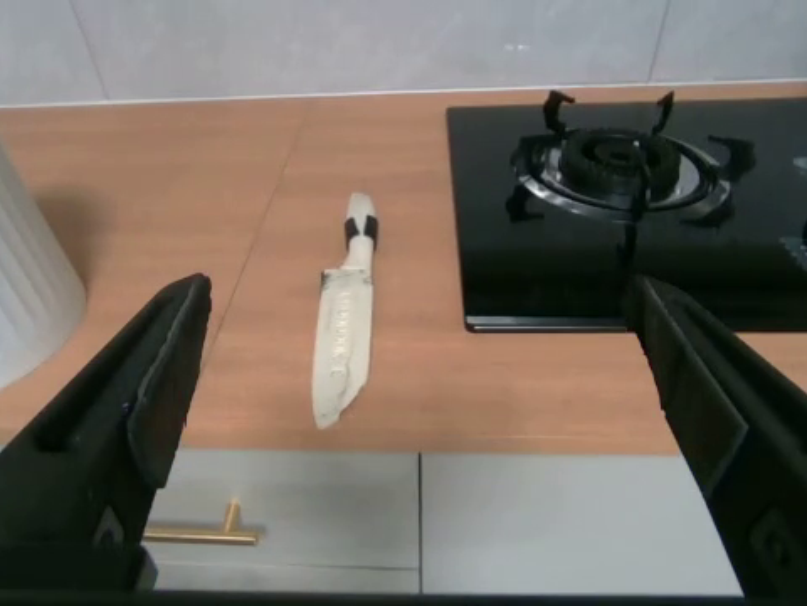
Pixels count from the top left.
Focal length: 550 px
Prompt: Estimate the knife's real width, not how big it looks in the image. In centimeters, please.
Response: 4.3 cm.

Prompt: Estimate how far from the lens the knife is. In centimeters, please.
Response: 41.3 cm.

